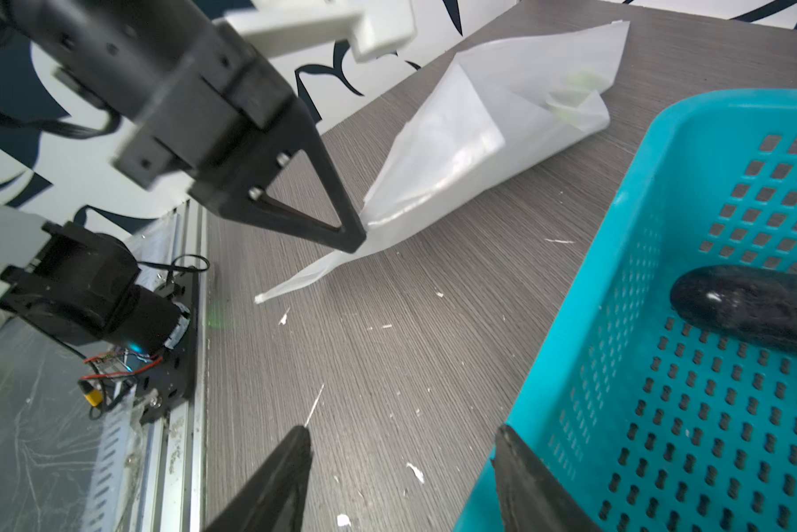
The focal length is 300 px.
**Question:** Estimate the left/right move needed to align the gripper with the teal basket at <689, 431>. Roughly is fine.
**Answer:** right by 16cm

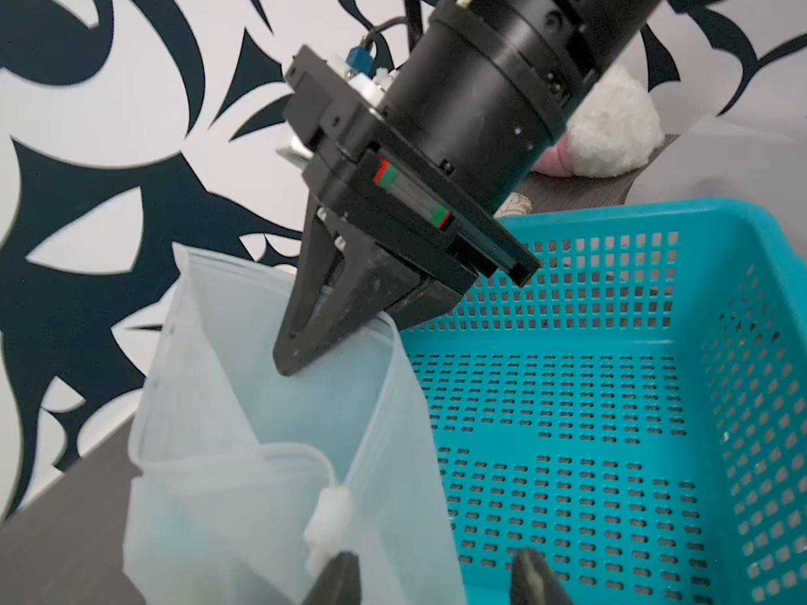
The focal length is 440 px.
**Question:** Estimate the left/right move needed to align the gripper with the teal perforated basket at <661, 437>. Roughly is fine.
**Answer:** right by 16cm

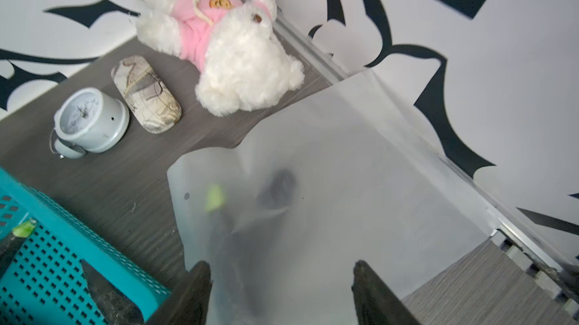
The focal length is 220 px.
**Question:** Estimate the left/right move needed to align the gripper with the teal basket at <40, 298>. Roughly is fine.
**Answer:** left by 31cm

